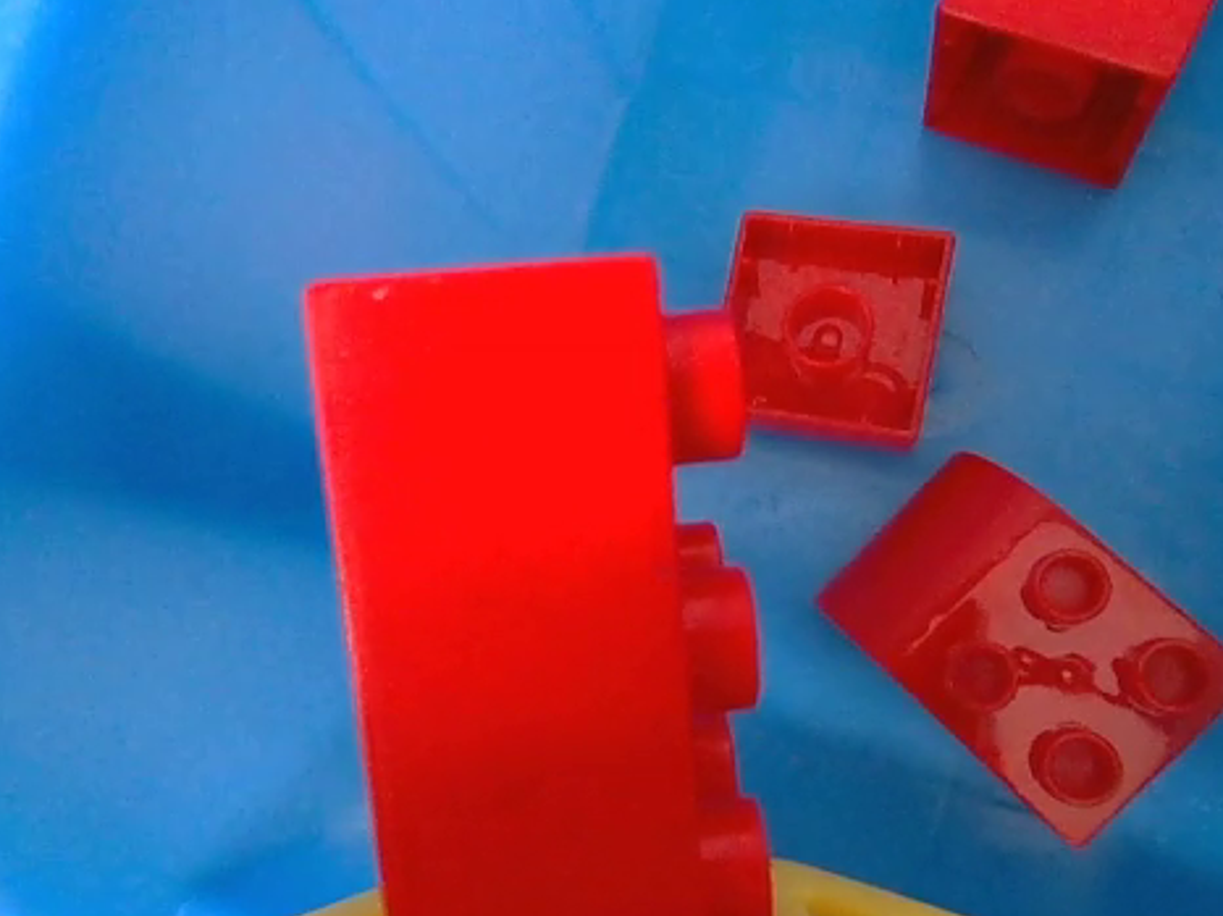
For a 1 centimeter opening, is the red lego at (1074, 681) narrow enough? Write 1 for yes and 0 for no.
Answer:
0
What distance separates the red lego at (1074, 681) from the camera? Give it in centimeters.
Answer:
Maybe 13.2 centimeters.
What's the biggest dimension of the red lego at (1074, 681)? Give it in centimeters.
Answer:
4.7 centimeters, roughly.
